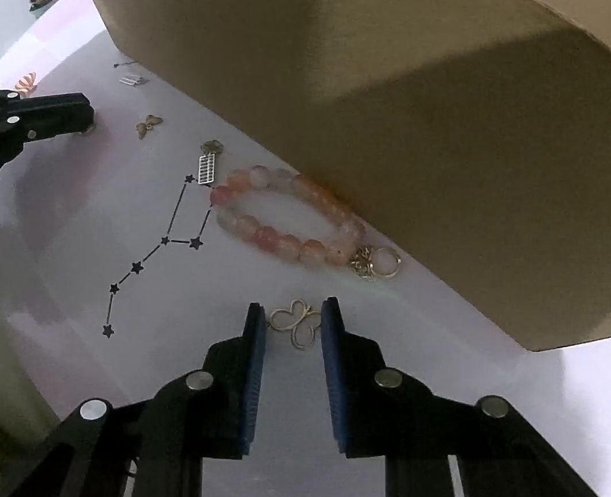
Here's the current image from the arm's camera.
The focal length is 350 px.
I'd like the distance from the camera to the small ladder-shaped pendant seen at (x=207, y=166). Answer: As far as I can tell, the small ladder-shaped pendant seen at (x=207, y=166) is 162 mm from the camera.
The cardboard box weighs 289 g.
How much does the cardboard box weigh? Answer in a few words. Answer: 289 g
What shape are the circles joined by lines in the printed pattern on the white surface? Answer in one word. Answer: Stars
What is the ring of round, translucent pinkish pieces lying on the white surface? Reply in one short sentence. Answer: It is a beaded bracelet.
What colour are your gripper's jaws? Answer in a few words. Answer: Mostly black
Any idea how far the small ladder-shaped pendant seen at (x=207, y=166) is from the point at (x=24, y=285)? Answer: The 3D distance between the small ladder-shaped pendant seen at (x=207, y=166) and the point at (x=24, y=285) comes to 120 mm.
